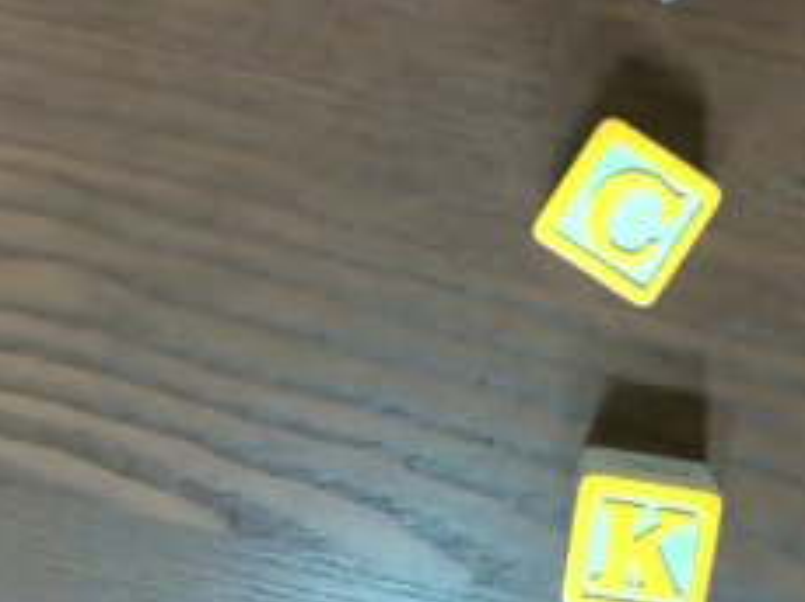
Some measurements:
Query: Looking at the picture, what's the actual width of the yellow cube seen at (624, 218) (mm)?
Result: 30
